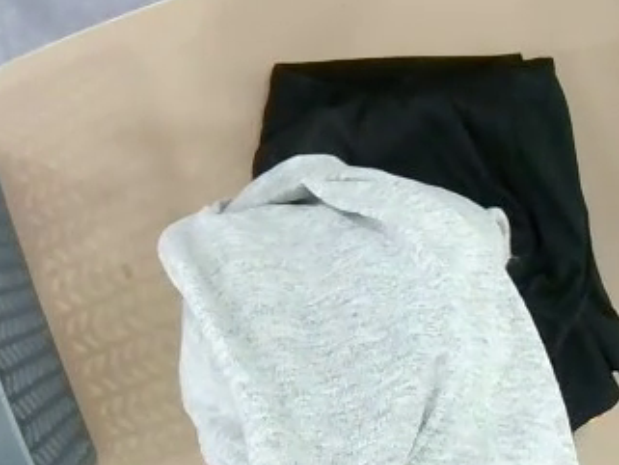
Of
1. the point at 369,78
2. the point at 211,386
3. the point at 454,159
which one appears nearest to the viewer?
the point at 211,386

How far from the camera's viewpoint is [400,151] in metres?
0.407

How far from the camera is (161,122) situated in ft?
1.700

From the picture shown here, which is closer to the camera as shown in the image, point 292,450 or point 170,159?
point 292,450

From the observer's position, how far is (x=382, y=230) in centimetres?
17.8

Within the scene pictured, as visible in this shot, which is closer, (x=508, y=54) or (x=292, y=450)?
(x=292, y=450)

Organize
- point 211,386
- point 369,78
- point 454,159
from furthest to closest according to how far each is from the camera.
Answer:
point 369,78, point 454,159, point 211,386

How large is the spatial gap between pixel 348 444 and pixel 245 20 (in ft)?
1.435

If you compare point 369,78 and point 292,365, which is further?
point 369,78

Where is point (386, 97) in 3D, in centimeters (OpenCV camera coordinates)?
(4.6, -8.2, 41.5)

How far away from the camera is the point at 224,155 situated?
1.703 feet

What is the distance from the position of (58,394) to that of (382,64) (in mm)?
345

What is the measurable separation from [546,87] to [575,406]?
21.0 cm

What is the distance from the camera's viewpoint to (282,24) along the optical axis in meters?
0.517

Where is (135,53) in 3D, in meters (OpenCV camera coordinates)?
(-0.134, -0.139, 0.517)

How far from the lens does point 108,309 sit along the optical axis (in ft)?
1.709

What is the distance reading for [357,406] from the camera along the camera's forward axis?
14.1cm

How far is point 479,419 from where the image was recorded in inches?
5.84

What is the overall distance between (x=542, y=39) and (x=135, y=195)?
338mm

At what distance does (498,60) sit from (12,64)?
377 mm

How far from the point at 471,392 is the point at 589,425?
44.0 cm

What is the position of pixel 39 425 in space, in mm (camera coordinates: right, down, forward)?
(-185, 127, 438)

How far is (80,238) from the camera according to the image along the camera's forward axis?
0.520m
